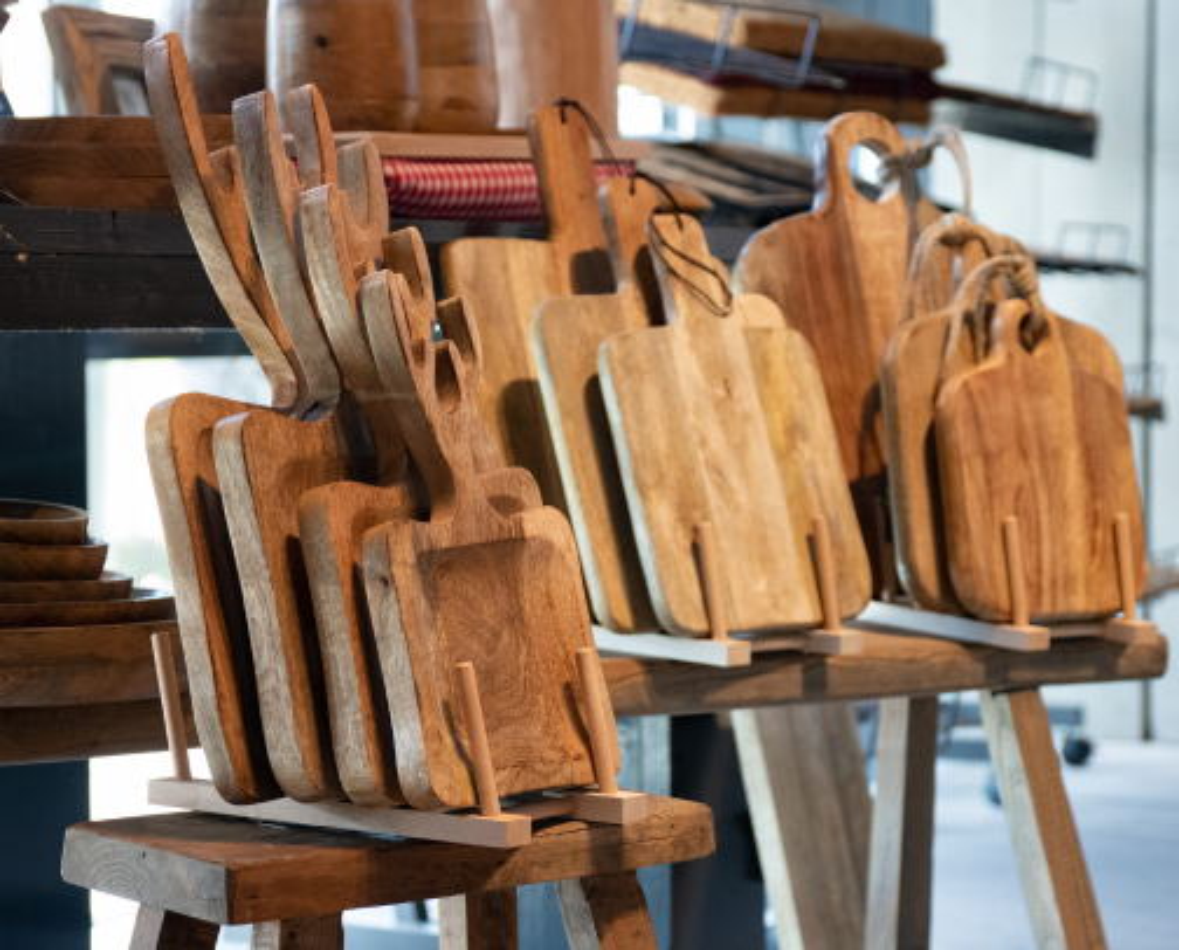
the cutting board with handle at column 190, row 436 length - 0.5 m
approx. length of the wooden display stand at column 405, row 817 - 0.3 m
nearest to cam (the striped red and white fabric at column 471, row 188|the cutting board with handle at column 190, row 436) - The cutting board with handle
